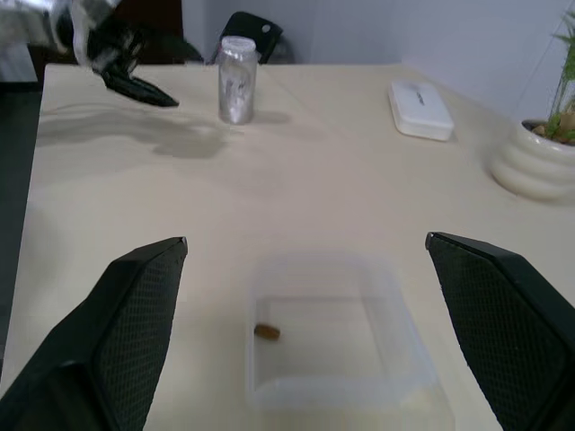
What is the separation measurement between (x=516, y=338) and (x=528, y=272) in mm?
14

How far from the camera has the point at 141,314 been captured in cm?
7.0

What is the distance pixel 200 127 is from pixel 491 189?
400 millimetres

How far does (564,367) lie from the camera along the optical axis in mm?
56

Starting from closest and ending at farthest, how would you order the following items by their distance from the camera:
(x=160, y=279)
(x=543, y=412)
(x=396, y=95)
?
(x=543, y=412) → (x=160, y=279) → (x=396, y=95)

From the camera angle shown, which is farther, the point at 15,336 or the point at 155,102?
the point at 155,102

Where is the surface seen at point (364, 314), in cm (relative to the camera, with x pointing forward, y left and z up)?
(27.6, -6.4, -8.0)

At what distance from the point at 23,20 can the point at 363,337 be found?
445 mm

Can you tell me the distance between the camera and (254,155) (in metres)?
0.460

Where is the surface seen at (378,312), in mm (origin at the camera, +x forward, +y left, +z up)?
(278, -76, -79)

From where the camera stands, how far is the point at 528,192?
44.2cm

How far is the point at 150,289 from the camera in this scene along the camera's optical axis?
75 millimetres

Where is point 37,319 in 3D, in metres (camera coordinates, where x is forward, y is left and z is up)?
(0.246, 0.173, -0.075)

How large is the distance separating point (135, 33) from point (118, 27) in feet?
0.055

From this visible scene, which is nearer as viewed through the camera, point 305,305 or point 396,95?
point 305,305

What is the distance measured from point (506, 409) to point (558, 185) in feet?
1.540

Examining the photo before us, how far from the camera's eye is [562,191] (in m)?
0.430

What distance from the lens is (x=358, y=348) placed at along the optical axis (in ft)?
0.826

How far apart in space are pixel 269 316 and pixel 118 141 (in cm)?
32.0

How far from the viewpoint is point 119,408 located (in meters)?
0.061

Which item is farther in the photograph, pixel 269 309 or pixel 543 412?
pixel 269 309

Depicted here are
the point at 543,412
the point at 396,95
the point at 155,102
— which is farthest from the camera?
the point at 396,95

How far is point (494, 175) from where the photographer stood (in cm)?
47.4
